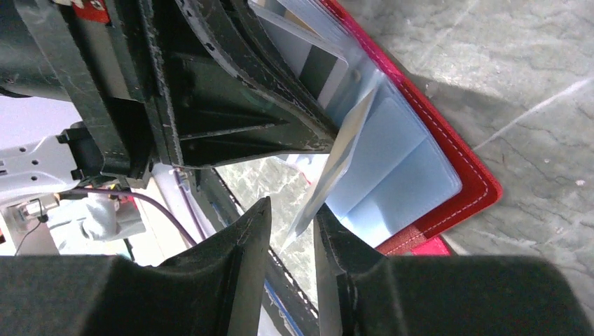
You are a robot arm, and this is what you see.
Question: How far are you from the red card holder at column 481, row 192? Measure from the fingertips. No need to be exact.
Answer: 8 cm

